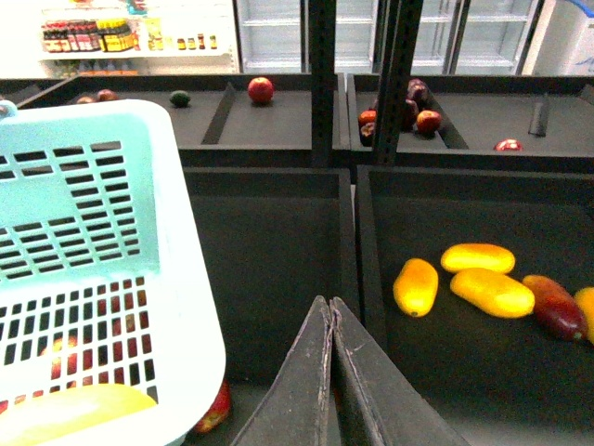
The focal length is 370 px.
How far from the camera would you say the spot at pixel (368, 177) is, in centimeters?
It's roughly 82.5 centimeters from the lens.
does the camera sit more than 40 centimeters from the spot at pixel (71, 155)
no
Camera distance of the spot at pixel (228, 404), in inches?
Estimated at 17.8 inches.
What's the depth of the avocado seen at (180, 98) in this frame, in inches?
Maybe 54.1 inches.
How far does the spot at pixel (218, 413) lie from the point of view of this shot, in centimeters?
43.0 centimeters.
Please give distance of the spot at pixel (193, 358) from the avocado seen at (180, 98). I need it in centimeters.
Around 137.0 centimeters, point to point.
